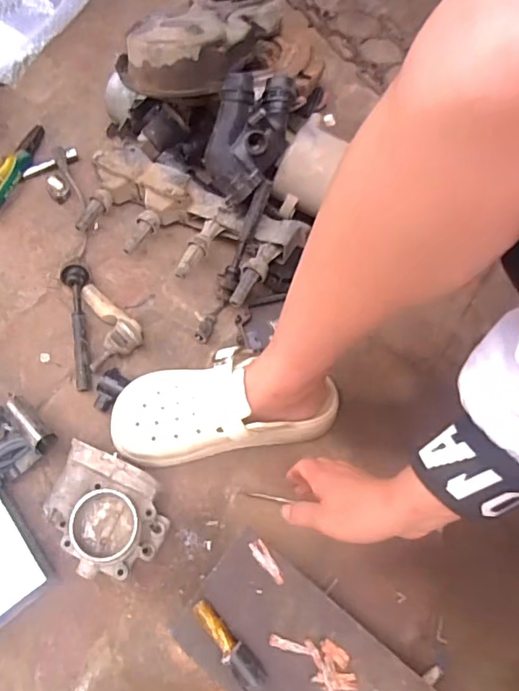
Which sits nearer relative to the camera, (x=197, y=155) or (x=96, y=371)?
(x=96, y=371)

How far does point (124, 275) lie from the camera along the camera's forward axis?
27.27 inches

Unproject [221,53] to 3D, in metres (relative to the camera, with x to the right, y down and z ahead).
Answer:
(-0.051, -0.369, 0.636)

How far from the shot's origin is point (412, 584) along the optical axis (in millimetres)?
585

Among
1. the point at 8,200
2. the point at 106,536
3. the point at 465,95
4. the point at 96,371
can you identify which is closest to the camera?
the point at 465,95

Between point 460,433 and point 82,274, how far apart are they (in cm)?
47.4

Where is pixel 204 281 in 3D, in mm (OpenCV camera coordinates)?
(-79, -90, 708)

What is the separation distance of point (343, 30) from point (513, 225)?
2.652ft

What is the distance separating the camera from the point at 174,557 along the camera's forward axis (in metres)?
0.567

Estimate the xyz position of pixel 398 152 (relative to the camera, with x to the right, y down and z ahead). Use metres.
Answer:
(0.072, -0.104, 0.286)

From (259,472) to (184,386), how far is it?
0.131m

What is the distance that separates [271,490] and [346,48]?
2.527 feet

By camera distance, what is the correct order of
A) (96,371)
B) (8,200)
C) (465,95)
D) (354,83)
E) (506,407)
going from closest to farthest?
(465,95) → (506,407) → (96,371) → (8,200) → (354,83)

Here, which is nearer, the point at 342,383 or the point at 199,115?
the point at 342,383

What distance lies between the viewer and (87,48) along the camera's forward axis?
852 millimetres

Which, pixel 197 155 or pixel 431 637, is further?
pixel 197 155

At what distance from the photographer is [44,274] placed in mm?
680

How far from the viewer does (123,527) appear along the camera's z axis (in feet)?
1.771

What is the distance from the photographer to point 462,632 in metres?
0.573

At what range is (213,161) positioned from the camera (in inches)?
25.97

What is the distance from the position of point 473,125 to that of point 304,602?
1.404ft

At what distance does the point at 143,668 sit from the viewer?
523mm

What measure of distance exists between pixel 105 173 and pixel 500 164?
567 mm
